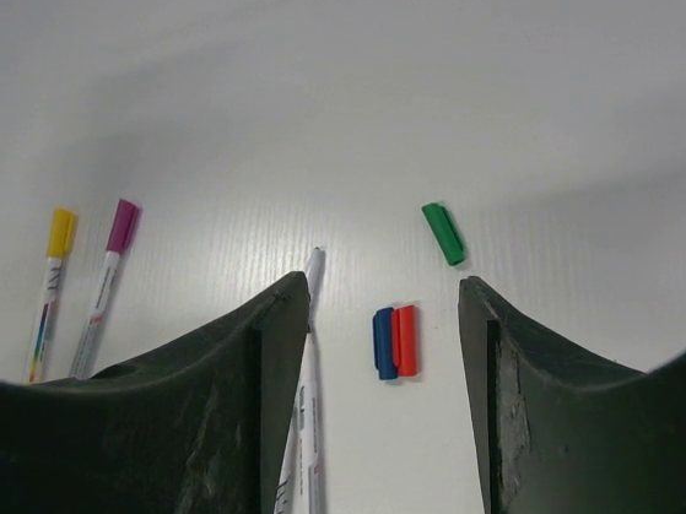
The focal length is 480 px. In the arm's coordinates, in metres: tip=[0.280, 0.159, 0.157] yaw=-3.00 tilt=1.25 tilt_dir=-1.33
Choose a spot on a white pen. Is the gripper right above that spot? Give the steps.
White pen: pixel (303, 426)
Where the gripper would land: (463, 339)
Error right in the picture ≈ -0.095 m
Error up in the picture ≈ -0.048 m
Picture right, in the arm's axes = (cos(yaw), sin(yaw)) = (cos(-3.00), sin(-3.00)) = (-0.990, -0.141)
Picture up, in the arm's axes = (-sin(yaw), cos(yaw)) = (0.141, -0.990)
Move = error right × picture right + error up × picture up = -0.095 × (-0.990, -0.141) + (-0.048) × (0.141, -0.990) = (0.087, 0.061) m
Goal = tip + move = (0.280, 0.159) + (0.087, 0.061) = (0.367, 0.220) m
Length of the move = √(0.087² + 0.061²) = 0.106 m
Lined up (within 0.02 m)? 0.106 ≥ 0.02, so no
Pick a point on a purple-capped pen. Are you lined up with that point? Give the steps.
Purple-capped pen: pixel (127, 215)
Where the gripper would land: (463, 339)
Error right in the picture ≈ -0.249 m
Error up in the picture ≈ 0.096 m
Picture right, in the arm's axes = (cos(yaw), sin(yaw)) = (cos(-3.00), sin(-3.00)) = (-0.990, -0.141)
Picture up, in the arm's axes = (-sin(yaw), cos(yaw)) = (0.141, -0.990)
Move = error right × picture right + error up × picture up = -0.249 × (-0.990, -0.141) + 0.096 × (0.141, -0.990) = (0.260, -0.060) m
Goal = tip + move = (0.280, 0.159) + (0.260, -0.060) = (0.540, 0.099) m
Length of the move = √(0.260² + (-0.060)²) = 0.267 m
Lined up (within 0.02 m)? 0.267 ≥ 0.02, so no
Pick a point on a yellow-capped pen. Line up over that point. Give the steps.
Yellow-capped pen: pixel (64, 221)
Where the gripper would land: (463, 339)
Error right in the picture ≈ -0.309 m
Error up in the picture ≈ 0.097 m
Picture right, in the arm's axes = (cos(yaw), sin(yaw)) = (cos(-3.00), sin(-3.00)) = (-0.990, -0.141)
Picture up, in the arm's axes = (-sin(yaw), cos(yaw)) = (0.141, -0.990)
Move = error right × picture right + error up × picture up = -0.309 × (-0.990, -0.141) + 0.097 × (0.141, -0.990) = (0.320, -0.052) m
Goal = tip + move = (0.280, 0.159) + (0.320, -0.052) = (0.600, 0.107) m
Length of the move = √(0.320² + (-0.052)²) = 0.324 m
Lined up before the move (within 0.02 m)? 0.324 ≥ 0.02, so no
